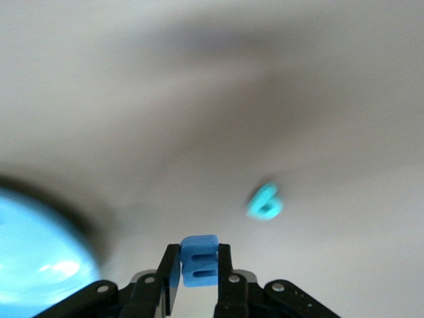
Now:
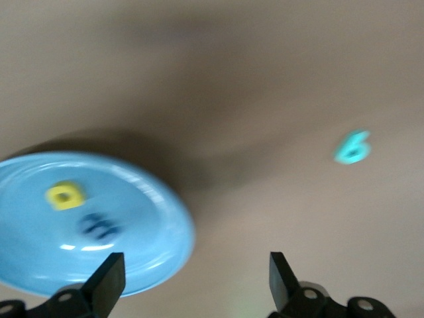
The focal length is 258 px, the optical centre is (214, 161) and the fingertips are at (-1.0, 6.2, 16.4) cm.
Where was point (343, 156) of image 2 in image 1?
[256, 211]
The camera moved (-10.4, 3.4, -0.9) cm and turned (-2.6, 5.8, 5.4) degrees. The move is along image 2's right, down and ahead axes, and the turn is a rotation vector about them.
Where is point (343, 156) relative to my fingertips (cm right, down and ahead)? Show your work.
Same point in image 1: (256, 211)
Lens distortion: small
Without the rotation = (256, 211) rotated by (2.6, -5.8, -5.4) degrees = (233, 196)
Shift in x = 233 - 343 = -110 px
Pixels from centre = 233 - 214 = 19 px
Depth = (focal length * move right - pixels from centre * move ahead) / shift = (258 * (-10.4) - 19 * (-0.9)) / (-110) = (-2683.2 - (-17.1)) / (-110) = -2666.1 / (-110) = 24.2 cm
Right of the camera: about 12.3 cm
Down from the camera: about -0.5 cm
From the fingertips = (right, down, depth) - fingertips = (12.3, -0.5, 24.2) - (-1.0, 6.2, 16.4) = (13.3, -6.7, 7.8) cm
Is that point where the fingertips would close? no
